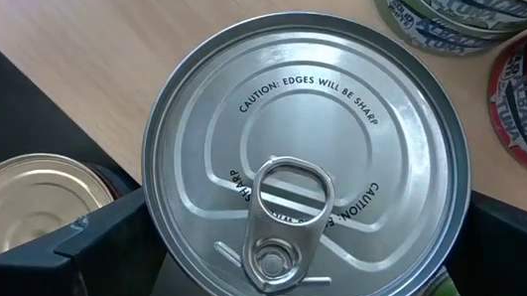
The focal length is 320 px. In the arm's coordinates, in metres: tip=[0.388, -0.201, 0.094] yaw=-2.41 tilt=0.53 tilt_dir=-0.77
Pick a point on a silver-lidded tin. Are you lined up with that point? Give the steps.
Silver-lidded tin: at (307, 154)
Spot straight below the gripper: (307, 194)
Gap right in the image ≈ -0.001 m
Gap up in the image ≈ 0.011 m
Image right, in the arm's axes = (cos(yaw), sin(yaw)) = (cos(-2.41), sin(-2.41)) = (-0.744, -0.668)
Image up, in the arm's axes = (-sin(yaw), cos(yaw)) = (0.668, -0.744)
Move = gap right * image right + gap up * image up = -0.001 * (-0.744, -0.668) + 0.011 * (0.668, -0.744) = (0.008, -0.008) m
Target = tip + move = (0.388, -0.201) + (0.008, -0.008) = (0.396, -0.209) m
Distance to move = sqrt(0.008^2 + (-0.008)^2) = 0.011 m
Lined up (within 0.02 m)? 0.011 < 0.02, so yes
